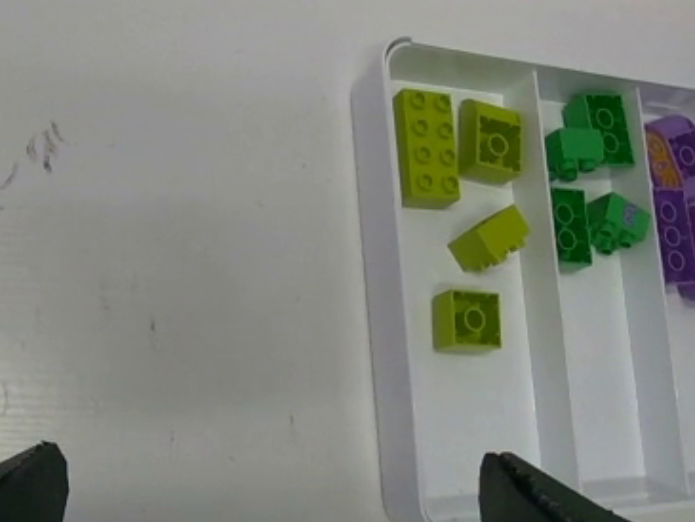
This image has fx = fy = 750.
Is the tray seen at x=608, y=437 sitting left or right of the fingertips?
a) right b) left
a
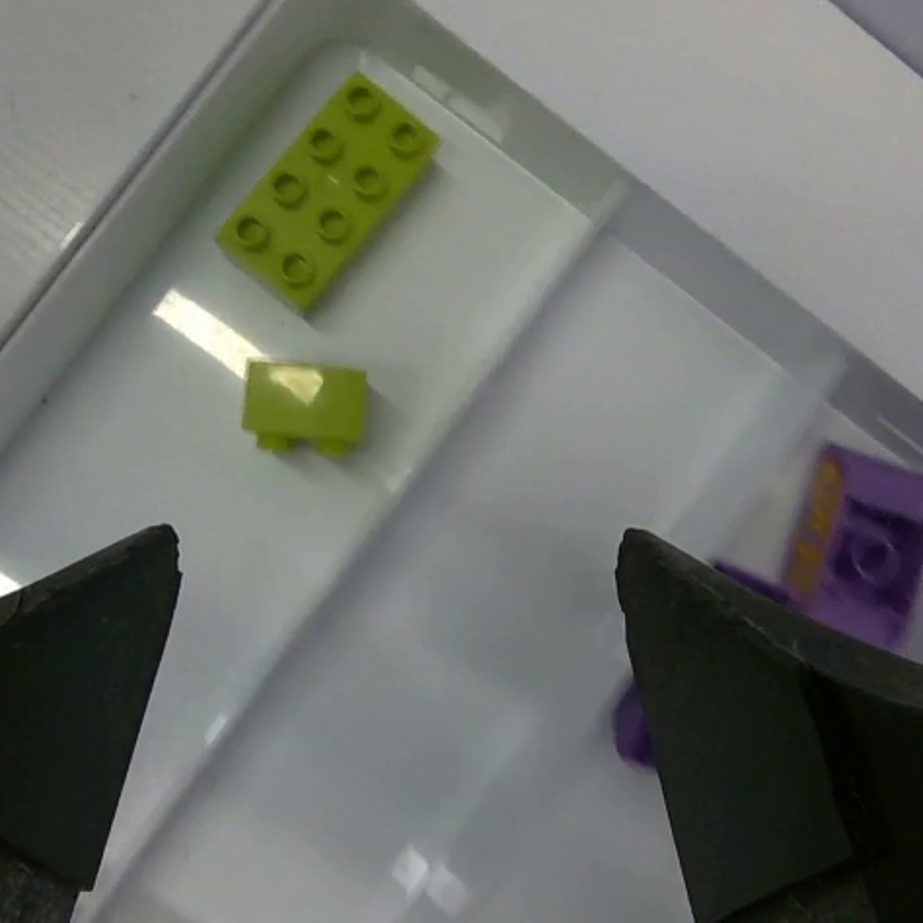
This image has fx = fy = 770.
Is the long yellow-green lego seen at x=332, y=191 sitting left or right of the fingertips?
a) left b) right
a
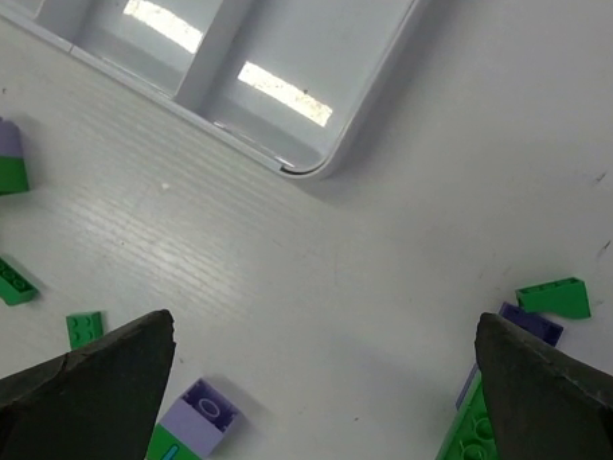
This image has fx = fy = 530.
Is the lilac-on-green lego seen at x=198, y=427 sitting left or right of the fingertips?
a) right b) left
b
